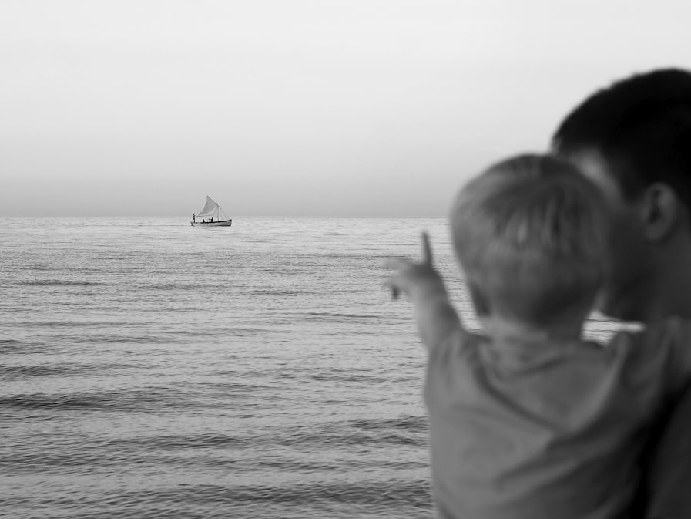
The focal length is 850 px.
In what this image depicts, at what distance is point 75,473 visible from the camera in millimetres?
10229

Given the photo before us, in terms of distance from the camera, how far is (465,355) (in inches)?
51.7

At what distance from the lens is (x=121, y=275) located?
3819 cm

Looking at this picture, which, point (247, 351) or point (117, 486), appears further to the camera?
point (247, 351)

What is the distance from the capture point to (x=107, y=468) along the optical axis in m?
10.4

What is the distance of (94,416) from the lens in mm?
13004

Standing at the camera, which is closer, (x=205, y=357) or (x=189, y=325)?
(x=205, y=357)

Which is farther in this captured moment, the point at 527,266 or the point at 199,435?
the point at 199,435

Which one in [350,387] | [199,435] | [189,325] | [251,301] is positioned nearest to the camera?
[199,435]

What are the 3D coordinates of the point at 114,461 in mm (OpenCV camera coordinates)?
(-2896, 2530, 10681)

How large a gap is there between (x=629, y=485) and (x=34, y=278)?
36473 mm

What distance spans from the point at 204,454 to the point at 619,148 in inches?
409

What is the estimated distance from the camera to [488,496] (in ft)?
4.17

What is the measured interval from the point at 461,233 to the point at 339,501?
838 centimetres

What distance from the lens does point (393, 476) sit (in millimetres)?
9983

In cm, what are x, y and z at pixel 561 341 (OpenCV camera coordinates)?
(32, 12, 126)

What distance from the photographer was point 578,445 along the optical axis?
1.22 meters

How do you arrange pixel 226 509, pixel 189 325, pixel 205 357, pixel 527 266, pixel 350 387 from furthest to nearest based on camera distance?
pixel 189 325
pixel 205 357
pixel 350 387
pixel 226 509
pixel 527 266

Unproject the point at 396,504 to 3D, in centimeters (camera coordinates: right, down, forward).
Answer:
(54, 262, 912)

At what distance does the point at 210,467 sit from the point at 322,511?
1988 millimetres

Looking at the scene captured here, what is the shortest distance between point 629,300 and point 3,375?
16551mm

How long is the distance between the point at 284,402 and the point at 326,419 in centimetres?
136

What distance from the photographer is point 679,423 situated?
106 centimetres
